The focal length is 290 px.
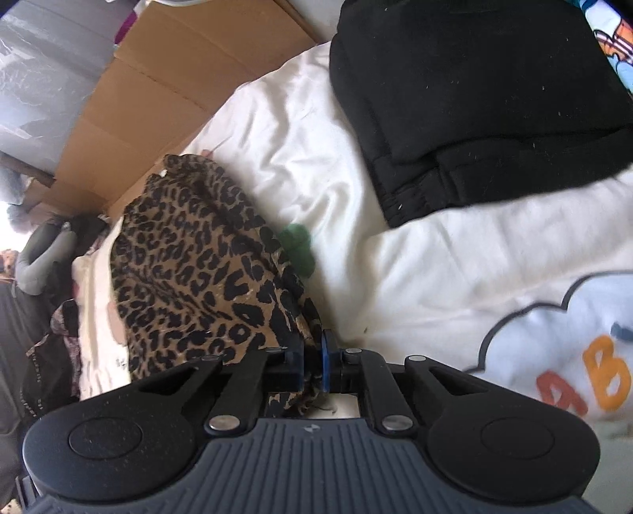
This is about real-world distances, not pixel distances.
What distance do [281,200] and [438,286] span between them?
153 mm

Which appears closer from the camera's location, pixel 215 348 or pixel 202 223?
pixel 215 348

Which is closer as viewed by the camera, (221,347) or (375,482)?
(375,482)

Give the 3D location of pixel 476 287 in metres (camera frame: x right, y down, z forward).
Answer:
(0.095, 0.012, 0.152)

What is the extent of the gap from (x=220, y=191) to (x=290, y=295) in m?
0.16

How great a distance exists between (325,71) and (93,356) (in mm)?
642

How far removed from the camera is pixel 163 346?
24.0cm

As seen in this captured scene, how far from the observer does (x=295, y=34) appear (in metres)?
0.30

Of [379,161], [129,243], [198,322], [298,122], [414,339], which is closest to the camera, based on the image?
[414,339]

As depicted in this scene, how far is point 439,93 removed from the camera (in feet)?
0.48

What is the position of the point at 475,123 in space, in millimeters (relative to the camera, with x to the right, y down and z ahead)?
(92, -81, 133)

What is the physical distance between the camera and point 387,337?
0.16 m

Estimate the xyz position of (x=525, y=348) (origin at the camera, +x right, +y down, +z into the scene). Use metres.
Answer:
(0.110, 0.043, 0.119)

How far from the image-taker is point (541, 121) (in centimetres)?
11.5

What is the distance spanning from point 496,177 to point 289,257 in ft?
0.51

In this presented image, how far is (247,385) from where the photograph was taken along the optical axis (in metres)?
0.07

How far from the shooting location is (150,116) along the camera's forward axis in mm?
437

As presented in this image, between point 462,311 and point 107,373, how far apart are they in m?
0.56

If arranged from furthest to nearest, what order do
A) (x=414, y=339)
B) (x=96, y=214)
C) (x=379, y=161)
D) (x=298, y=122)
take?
(x=96, y=214), (x=298, y=122), (x=379, y=161), (x=414, y=339)

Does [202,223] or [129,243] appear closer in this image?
[202,223]

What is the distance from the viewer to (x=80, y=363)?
52.2 centimetres

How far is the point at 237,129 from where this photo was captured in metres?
0.33

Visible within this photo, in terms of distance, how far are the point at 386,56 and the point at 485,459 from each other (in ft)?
0.81
